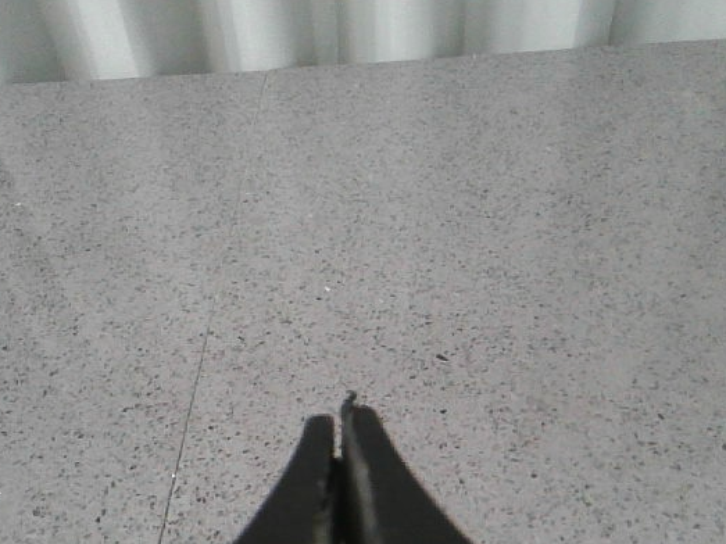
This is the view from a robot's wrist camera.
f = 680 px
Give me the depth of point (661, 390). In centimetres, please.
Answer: around 32.4cm
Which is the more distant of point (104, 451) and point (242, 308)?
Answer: point (242, 308)
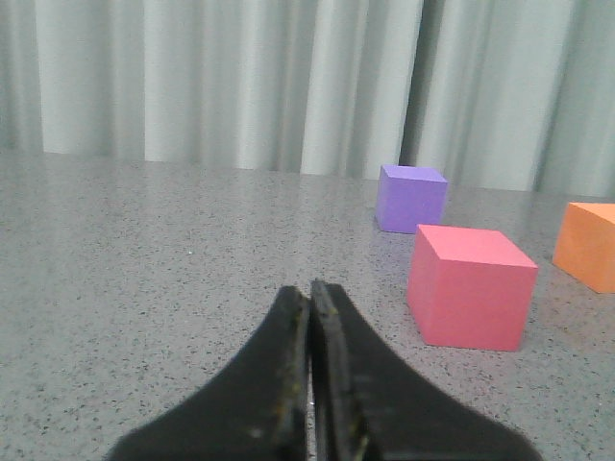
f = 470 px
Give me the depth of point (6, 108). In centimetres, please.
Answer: around 69.4cm
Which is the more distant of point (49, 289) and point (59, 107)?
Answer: point (59, 107)
